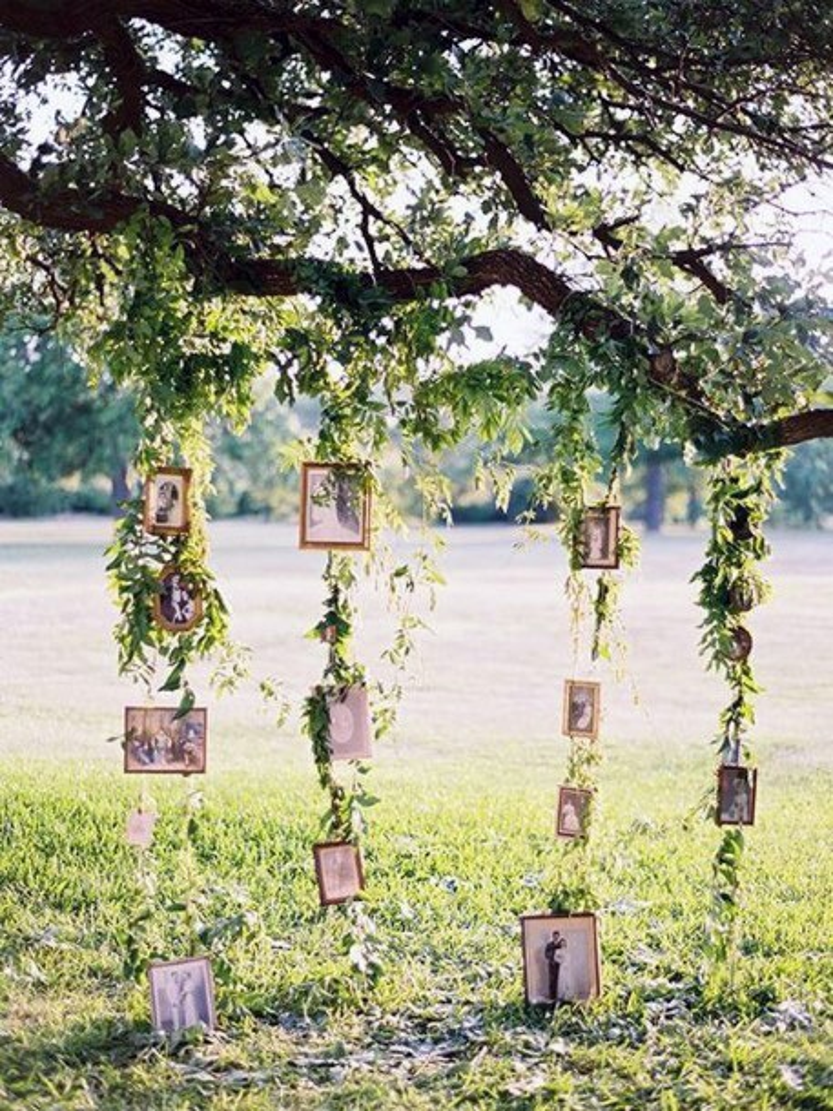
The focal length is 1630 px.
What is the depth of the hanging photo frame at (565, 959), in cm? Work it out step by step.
Endpoints: (551, 914), (551, 1005)
Physical size: about 25.3 cm
Size in pixels = 1005 - 914 = 91 px
Depth = focal length * physical size / size in pixels = 1630 * 25.3 / 91 = 453.2 cm
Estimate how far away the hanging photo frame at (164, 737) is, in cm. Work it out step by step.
Endpoints: (122, 740), (207, 740)
Physical size: about 22.1 cm
Size in pixels = 207 - 122 = 85 px
Depth = focal length * physical size / size in pixels = 1630 * 22.1 / 85 = 423.8 cm
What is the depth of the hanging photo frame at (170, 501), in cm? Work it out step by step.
Endpoints: (167, 467), (167, 535)
Physical size: about 17.6 cm
Size in pixels = 535 - 467 = 68 px
Depth = focal length * physical size / size in pixels = 1630 * 17.6 / 68 = 421.9 cm
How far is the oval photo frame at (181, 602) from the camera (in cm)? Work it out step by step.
Endpoints: (174, 564), (174, 633)
Physical size: about 17.9 cm
Size in pixels = 633 - 564 = 69 px
Depth = focal length * physical size / size in pixels = 1630 * 17.9 / 69 = 422.9 cm
